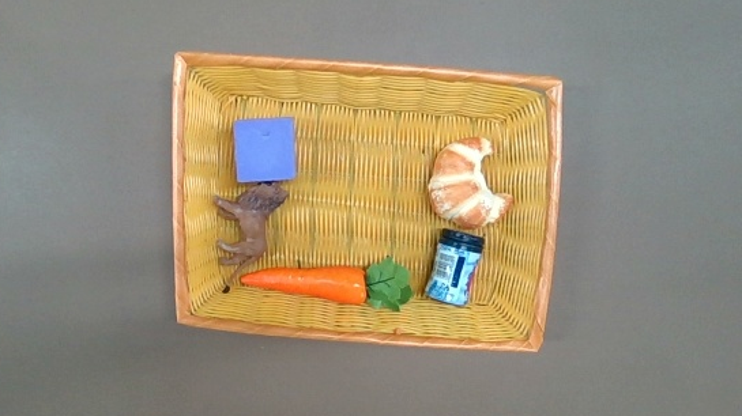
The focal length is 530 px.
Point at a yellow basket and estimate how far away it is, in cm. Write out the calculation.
Pixel: (375, 123)
Opposite edges: (173, 190), (557, 215)
Size in pixels = sqrt((557 - 173)^2 + (215 - 190)^2) = 385 px
True size ≈ 39.2 cm
Depth = focal length * true size / size in pixels = 530 * 39.2 / 385 = 54.0 cm
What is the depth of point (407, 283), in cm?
57.3
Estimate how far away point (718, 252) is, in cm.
58.7
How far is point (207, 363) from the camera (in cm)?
61.1
